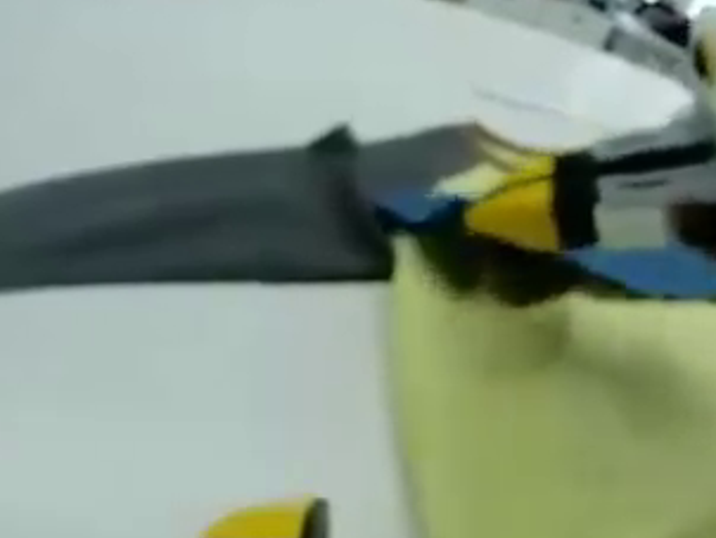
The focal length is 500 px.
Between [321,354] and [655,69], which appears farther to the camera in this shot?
[655,69]

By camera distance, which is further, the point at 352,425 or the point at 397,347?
the point at 397,347

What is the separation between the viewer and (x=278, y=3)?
2.306 feet

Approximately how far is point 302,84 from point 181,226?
0.809ft

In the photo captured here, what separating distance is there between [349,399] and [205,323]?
0.078 meters

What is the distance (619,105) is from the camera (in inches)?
27.63

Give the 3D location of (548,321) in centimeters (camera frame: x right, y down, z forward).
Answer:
(10.5, 2.9, 26.4)

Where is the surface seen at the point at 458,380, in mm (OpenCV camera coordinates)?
(44, 49, 218)

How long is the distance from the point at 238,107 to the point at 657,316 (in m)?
0.363

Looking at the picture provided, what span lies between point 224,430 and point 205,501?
32mm

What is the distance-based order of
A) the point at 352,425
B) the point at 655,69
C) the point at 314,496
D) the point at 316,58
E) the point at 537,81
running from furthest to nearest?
the point at 655,69 > the point at 537,81 > the point at 316,58 > the point at 352,425 > the point at 314,496

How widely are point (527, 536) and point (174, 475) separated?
5.33 inches

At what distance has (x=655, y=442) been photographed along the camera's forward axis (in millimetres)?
205

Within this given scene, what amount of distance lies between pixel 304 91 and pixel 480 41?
0.456 m

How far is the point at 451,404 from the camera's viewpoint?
0.677ft

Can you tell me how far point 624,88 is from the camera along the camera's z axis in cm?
82.2

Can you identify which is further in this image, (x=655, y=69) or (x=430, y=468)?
(x=655, y=69)

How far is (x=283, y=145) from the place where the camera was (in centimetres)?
36.9

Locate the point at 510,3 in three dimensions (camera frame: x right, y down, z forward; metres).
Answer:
(0.647, -1.306, 2.144)

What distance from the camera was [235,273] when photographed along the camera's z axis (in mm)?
258

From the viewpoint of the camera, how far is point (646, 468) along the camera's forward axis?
0.191 m

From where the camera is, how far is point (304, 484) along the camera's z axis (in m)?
0.179

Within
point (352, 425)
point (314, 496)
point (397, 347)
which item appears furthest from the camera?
point (397, 347)
